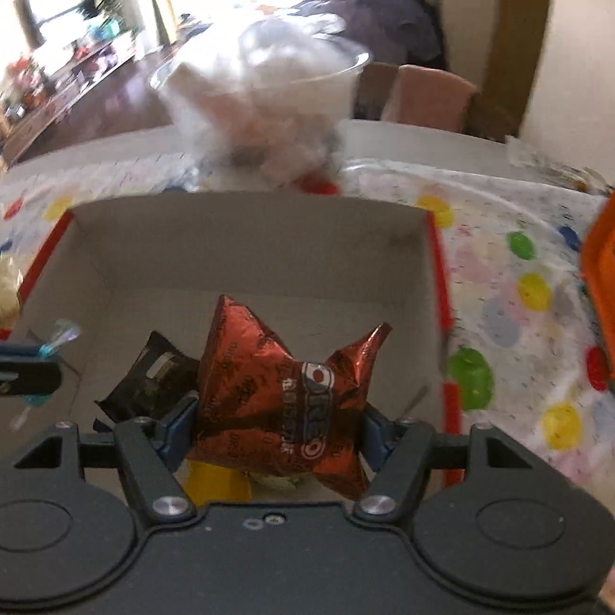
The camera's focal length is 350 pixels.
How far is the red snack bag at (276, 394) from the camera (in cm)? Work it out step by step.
True size ≈ 6.2 cm
Edges: (198, 381), (363, 410)
Apparent size = √((363 - 198)² + (410 - 381)²) = 168 px
Depth = focal length · true size / apparent size = 350 · 6.2 / 168 = 12.9 cm
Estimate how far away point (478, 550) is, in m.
0.040
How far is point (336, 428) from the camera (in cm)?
11.6
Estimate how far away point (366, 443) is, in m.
0.112
